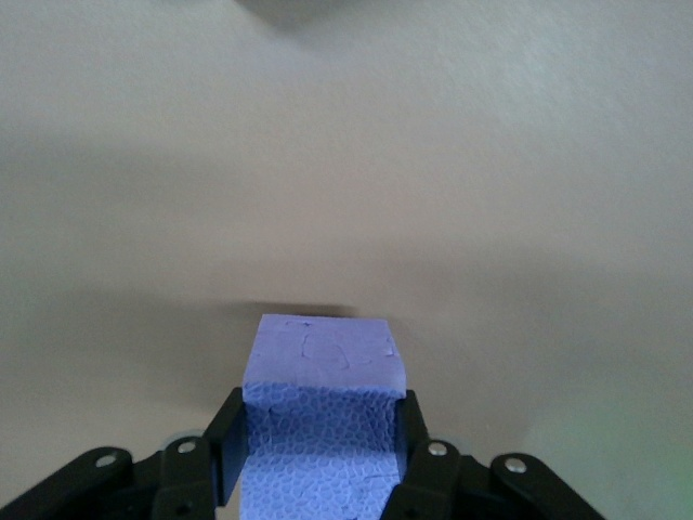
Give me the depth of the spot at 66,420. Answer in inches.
9.3 inches.

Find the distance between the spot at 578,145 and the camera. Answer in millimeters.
201 millimeters.

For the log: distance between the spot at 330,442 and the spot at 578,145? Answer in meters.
0.176 meters.

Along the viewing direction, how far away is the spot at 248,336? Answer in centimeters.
22.4 centimeters.

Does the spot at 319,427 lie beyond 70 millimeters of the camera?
Yes.

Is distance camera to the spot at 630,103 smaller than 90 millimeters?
No.

